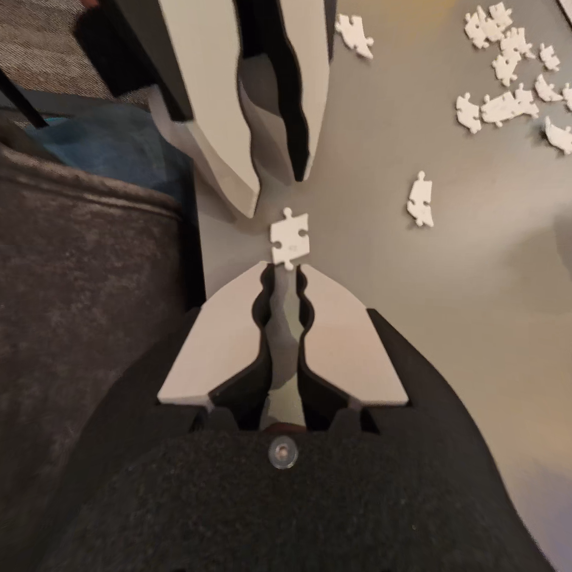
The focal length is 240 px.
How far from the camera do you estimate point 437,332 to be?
0.188 meters

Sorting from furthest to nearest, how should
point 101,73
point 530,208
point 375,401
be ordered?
point 530,208 > point 101,73 > point 375,401

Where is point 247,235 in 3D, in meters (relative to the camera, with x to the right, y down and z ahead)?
(-0.024, -0.032, 0.153)

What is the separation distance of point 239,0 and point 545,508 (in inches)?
15.52

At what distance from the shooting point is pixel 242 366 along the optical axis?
0.231ft

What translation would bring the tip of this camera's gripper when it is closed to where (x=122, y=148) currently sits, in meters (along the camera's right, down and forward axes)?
(-0.124, -0.095, 0.040)

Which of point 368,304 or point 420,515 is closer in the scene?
point 420,515

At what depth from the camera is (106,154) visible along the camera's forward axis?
0.178m

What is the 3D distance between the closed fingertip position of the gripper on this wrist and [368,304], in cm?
7.1

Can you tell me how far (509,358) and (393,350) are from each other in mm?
209

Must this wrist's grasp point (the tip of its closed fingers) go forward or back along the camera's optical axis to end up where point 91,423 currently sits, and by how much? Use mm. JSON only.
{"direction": "back", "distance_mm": 86}

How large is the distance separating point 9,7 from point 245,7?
50.41 inches

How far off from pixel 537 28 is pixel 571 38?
76 millimetres

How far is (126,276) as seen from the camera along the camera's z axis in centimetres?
14.8

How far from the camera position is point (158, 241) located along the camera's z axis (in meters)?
0.161

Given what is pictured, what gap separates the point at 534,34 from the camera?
0.299 m

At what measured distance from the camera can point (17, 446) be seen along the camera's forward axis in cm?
12.0

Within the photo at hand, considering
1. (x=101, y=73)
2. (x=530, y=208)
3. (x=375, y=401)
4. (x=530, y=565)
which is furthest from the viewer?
(x=530, y=208)

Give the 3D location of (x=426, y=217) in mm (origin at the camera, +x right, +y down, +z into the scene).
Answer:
(116, -57, 198)

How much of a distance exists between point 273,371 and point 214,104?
0.133m

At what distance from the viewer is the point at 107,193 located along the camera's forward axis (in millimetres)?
147

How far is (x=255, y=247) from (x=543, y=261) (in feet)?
0.953

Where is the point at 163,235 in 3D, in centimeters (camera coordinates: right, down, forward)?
(-8.4, -3.4, 16.4)

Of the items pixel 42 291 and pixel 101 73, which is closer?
pixel 101 73

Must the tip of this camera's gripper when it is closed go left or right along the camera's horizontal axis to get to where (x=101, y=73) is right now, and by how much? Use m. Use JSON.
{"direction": "left", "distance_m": 0.072}

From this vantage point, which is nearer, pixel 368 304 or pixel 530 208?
pixel 368 304

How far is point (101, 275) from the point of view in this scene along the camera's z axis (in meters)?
0.143
